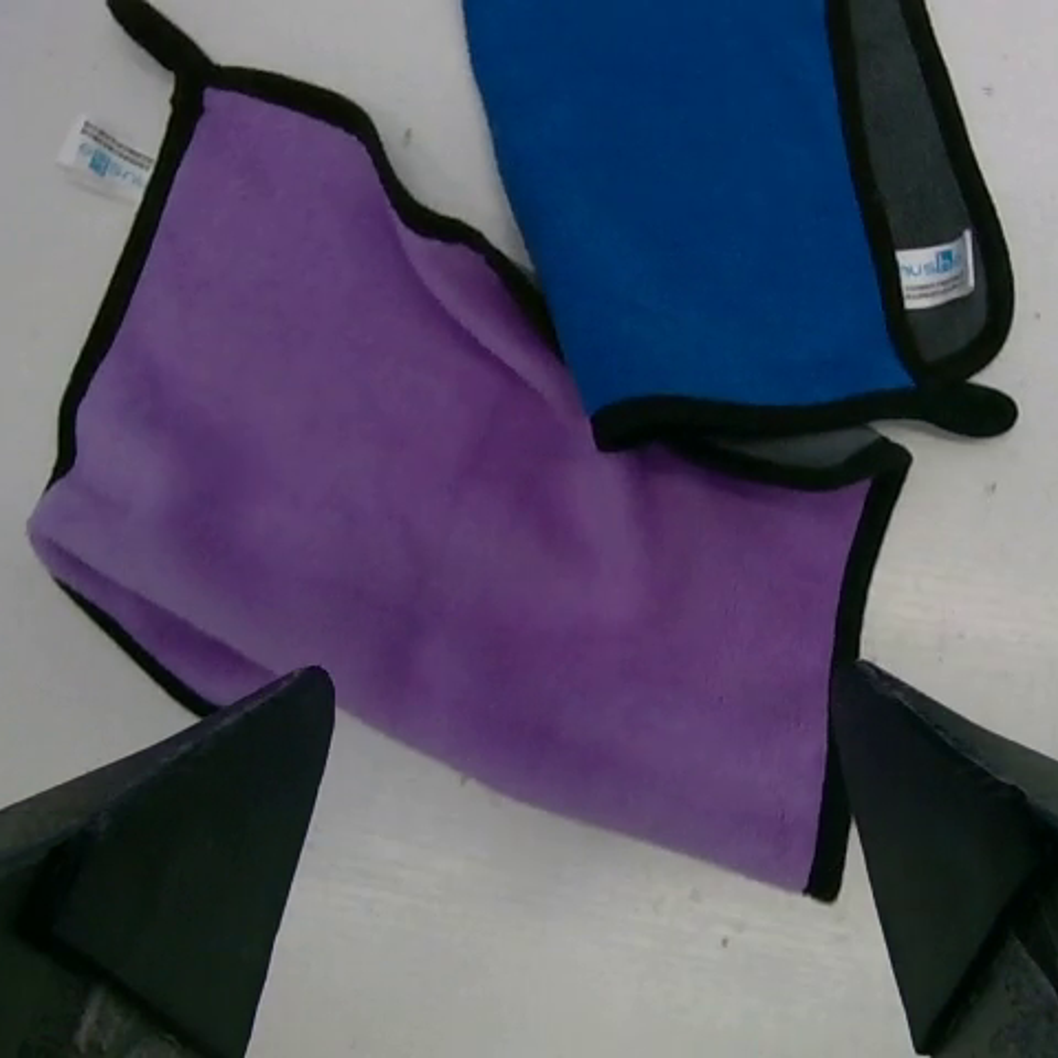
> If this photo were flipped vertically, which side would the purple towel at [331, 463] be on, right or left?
Left.
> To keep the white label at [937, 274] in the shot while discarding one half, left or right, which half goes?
Left.
